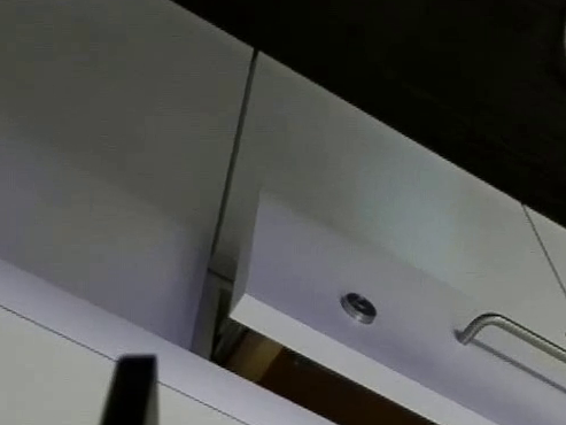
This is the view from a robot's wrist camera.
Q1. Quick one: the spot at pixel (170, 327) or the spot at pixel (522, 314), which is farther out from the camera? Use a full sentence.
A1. When the spot at pixel (522, 314) and the spot at pixel (170, 327) are compared by camera distance, the farther is the spot at pixel (522, 314).

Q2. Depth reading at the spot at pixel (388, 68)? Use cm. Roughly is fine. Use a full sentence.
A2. The z-distance from the camera to the spot at pixel (388, 68) is 130 cm.

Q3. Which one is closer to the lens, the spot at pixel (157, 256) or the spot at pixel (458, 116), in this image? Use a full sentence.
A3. Of the spot at pixel (157, 256) and the spot at pixel (458, 116), the lower depth value goes to the spot at pixel (157, 256).

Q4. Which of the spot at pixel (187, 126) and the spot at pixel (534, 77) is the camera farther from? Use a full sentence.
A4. Between the spot at pixel (534, 77) and the spot at pixel (187, 126), the one that lies farther from the camera is the spot at pixel (534, 77).

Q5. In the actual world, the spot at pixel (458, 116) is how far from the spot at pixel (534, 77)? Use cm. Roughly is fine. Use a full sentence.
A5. Going straight from the spot at pixel (458, 116) to the spot at pixel (534, 77) covers 12 cm.

